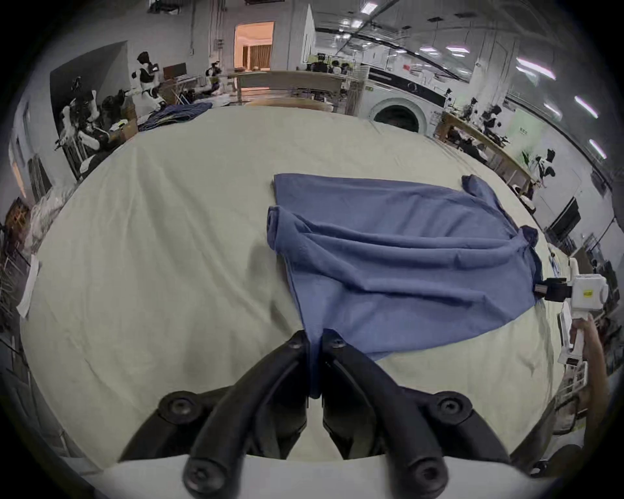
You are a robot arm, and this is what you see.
Q1. If you measured from the camera, how much farther would the spot at pixel (243, 142) be than the spot at pixel (474, 273)?
A1. Just about 15.6 centimeters.

Q2. If you measured from the camera, how much farther would the spot at pixel (358, 182) be than the spot at pixel (262, 281)?
A2. Just about 10.9 centimeters.

Q3. If you measured from the camera, how much farther would the spot at pixel (288, 114) be than the spot at pixel (312, 266)?
A3. Just about 37.4 centimeters.

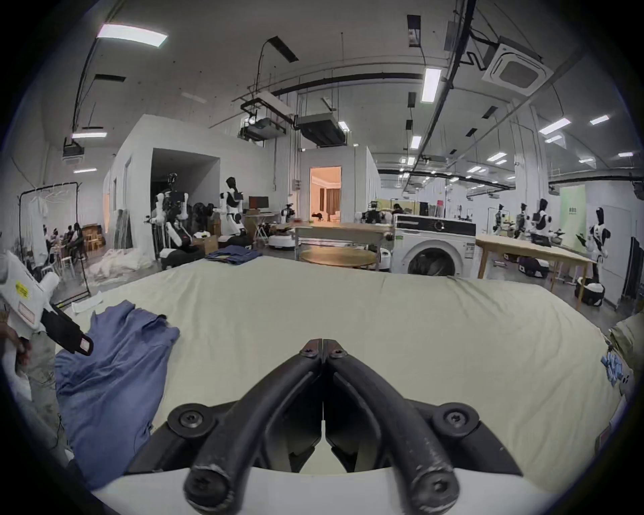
Q4. If you measured from the camera, how much farther would the spot at pixel (308, 213) be than the spot at pixel (223, 243)?
A4. Just about 319.8 centimeters.

Q5. If you measured from the camera, how much farther would the spot at pixel (447, 137) be than the spot at pixel (372, 211)?
A5. Just about 380.9 centimeters.

